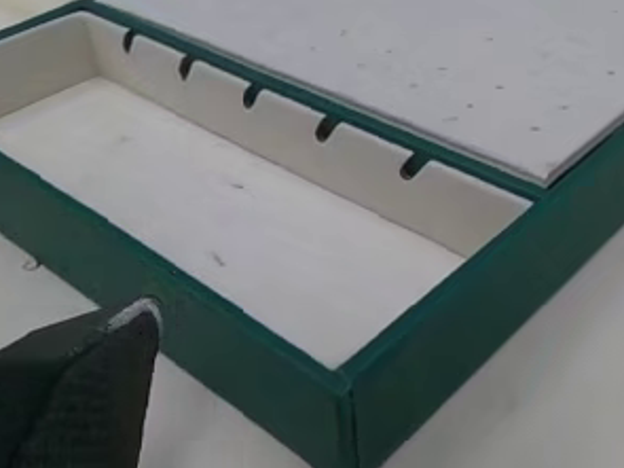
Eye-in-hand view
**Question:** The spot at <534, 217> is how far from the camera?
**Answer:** 14.0 cm

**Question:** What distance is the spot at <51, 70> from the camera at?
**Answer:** 23.1 cm

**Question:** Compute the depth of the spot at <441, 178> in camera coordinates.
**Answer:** 16.2 cm

